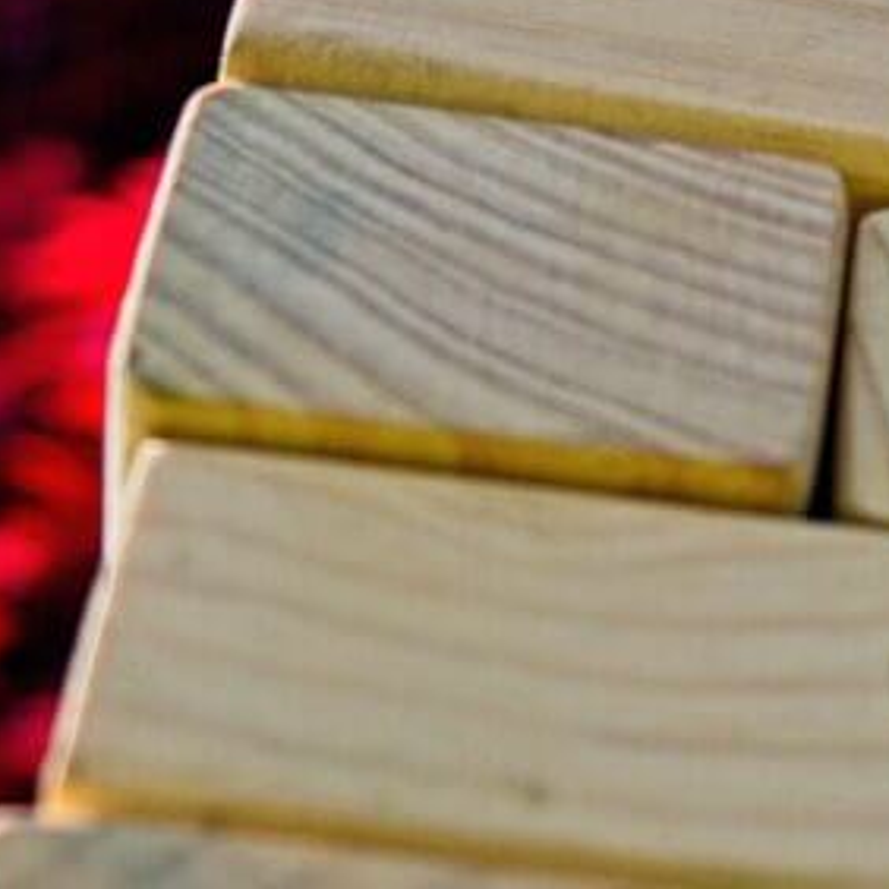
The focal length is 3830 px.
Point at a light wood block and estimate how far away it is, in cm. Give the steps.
Location: (483, 297)
Edge pixels: (143, 266), (830, 335)
Apparent span = sqrt((830 - 143)**2 + (335 - 266)**2) = 690 px
Physical span ~ 5.8 cm
Distance = focal length * physical span / apparent span = 3830 * 5.8 / 690 = 32.2 cm
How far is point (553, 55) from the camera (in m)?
0.338
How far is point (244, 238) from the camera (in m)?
0.323
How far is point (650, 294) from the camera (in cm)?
32.5
